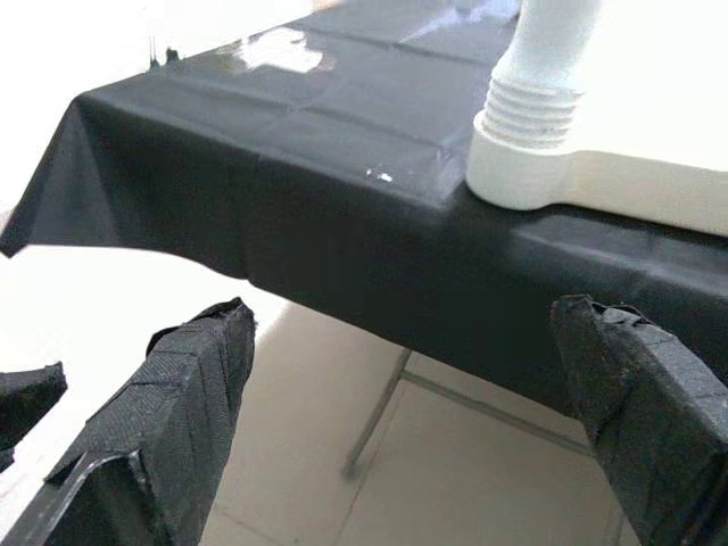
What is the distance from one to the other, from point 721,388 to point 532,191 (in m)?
0.163

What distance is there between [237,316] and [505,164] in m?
0.159

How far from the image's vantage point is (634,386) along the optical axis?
0.243 feet

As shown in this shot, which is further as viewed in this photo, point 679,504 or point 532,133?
point 532,133

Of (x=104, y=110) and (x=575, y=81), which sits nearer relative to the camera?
(x=575, y=81)

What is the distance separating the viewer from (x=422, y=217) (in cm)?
24.5

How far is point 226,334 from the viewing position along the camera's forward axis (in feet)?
0.287

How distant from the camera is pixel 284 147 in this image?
30.6 centimetres

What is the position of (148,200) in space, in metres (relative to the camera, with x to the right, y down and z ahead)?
(-0.163, -0.051, 0.346)

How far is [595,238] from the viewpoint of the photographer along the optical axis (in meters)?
0.223

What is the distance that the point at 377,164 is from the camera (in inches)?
11.46

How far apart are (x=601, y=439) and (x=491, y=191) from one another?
0.163 meters

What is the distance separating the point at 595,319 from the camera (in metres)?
0.087

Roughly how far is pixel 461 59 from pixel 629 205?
30.2 centimetres

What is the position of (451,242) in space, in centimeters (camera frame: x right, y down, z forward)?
(4.4, -1.3, 23.2)

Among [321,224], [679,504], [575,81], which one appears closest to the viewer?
[679,504]

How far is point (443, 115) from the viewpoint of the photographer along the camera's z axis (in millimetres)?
356

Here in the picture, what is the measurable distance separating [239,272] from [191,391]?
268 millimetres

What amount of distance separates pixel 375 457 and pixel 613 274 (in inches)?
28.79

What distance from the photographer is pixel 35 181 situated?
1.116 feet

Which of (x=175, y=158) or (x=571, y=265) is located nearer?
(x=571, y=265)

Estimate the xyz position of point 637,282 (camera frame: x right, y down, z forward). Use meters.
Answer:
(0.122, 0.006, 0.205)

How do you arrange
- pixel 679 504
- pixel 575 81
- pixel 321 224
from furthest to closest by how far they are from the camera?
pixel 321 224
pixel 575 81
pixel 679 504
